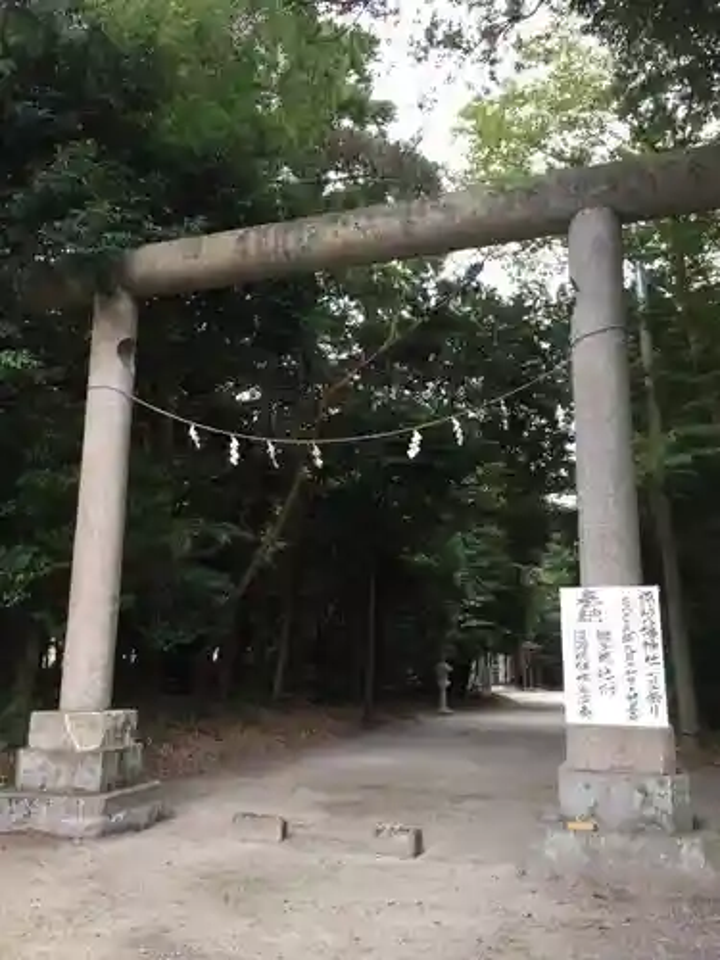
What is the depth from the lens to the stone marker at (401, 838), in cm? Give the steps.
Edges: (373, 839), (423, 842)
Actual span across the view ≈ 33.3 cm
Span in the image = √((423 − 373)² + (842 − 839)²) = 50 px
Focal length ≈ 860 px
Distance from the camera = focal length × actual span ÷ span in the image = 860 × 33.3 ÷ 50 = 572.8 cm
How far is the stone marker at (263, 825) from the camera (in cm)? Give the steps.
Edges: (231, 825), (288, 827)
Actual span across the view ≈ 39.7 cm
Span in the image = √((288 − 231)² + (827 − 825)²) = 57 px
Distance from the camera = focal length × actual span ÷ span in the image = 860 × 39.7 ÷ 57 = 599.0 cm
